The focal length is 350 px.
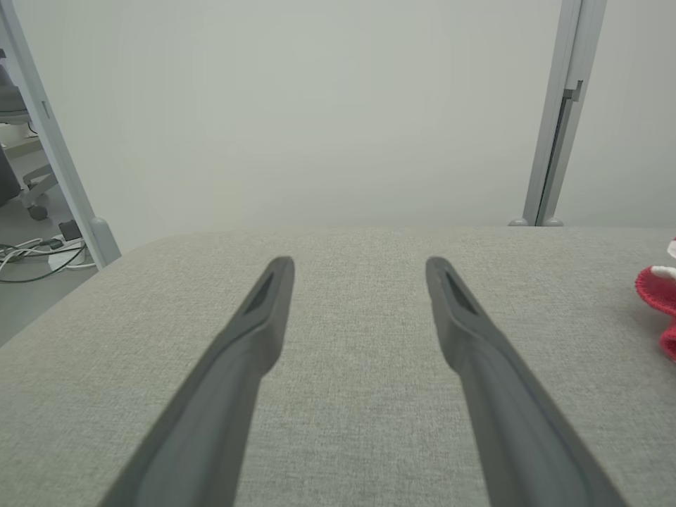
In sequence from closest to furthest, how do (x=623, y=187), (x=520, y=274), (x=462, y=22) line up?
1. (x=520, y=274)
2. (x=462, y=22)
3. (x=623, y=187)

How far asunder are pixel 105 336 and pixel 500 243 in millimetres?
392

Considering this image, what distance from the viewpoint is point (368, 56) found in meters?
0.602

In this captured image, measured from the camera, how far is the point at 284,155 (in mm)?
732

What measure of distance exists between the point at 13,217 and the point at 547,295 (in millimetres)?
2244

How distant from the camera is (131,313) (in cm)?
33.6

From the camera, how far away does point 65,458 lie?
0.213 m

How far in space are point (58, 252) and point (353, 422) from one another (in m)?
1.510

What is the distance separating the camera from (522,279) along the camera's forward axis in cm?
30.6

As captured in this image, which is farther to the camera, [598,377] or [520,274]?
[520,274]

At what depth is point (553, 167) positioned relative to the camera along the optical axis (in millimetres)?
652

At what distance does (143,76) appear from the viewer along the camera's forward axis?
2.287 ft

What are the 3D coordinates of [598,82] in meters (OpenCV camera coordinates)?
(0.457, -0.301, 0.552)

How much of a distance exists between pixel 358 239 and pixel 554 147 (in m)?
0.492

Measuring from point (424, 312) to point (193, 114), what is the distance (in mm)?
659

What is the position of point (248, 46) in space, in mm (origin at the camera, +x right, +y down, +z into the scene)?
(-164, -378, 632)

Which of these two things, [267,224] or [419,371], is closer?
[419,371]

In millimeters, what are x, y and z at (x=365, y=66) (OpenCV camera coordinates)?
(48, -338, 612)

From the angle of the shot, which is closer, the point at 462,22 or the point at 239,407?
the point at 239,407

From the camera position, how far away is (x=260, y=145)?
2.394ft

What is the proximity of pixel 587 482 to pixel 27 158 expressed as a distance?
10.510ft

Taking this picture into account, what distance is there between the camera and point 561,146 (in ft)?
2.045

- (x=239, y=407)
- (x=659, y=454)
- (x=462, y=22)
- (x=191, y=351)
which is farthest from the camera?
(x=462, y=22)
